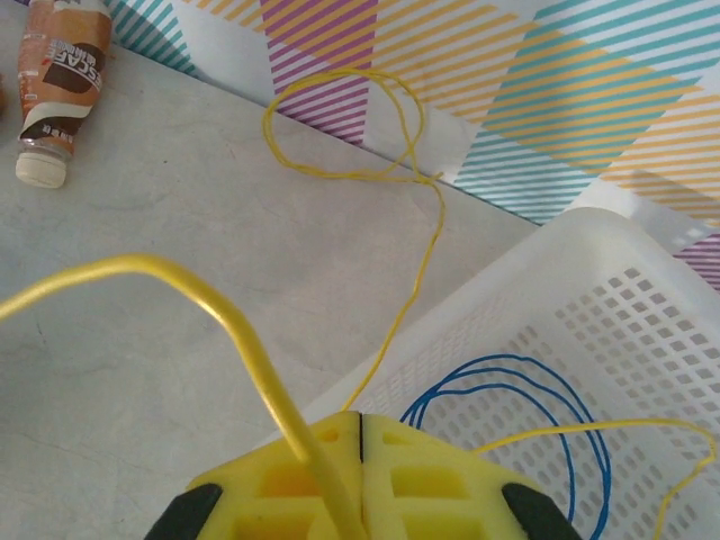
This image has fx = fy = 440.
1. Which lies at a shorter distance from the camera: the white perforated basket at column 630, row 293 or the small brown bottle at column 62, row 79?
the white perforated basket
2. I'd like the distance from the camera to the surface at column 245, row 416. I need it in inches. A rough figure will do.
about 13 inches
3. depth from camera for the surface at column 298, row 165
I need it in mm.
about 381 millimeters
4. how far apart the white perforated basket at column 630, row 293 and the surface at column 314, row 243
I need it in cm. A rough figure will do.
about 23 centimeters
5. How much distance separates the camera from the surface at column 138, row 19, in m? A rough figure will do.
about 0.38 meters
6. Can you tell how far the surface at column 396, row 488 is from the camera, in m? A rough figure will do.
about 0.07 meters
